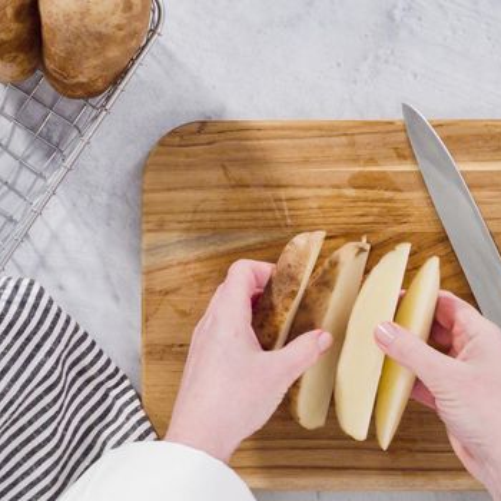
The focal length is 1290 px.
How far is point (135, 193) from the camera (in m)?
0.92
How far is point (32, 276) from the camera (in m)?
0.93
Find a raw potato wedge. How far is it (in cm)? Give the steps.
Position in the image: (364, 344)
Edge pixels: (347, 434), (400, 244)
Apparent size = √((400 − 347)² + (434 − 244)²) = 197 px
True size ≈ 12.9 cm
Distance from the camera = focal length × true size ÷ apparent size = 1290 × 12.9 ÷ 197 = 84.5 cm
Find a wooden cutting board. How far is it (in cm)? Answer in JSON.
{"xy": [352, 202], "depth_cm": 89.9}
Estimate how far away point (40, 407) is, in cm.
90.4
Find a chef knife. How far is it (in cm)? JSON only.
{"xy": [488, 276], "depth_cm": 88.9}
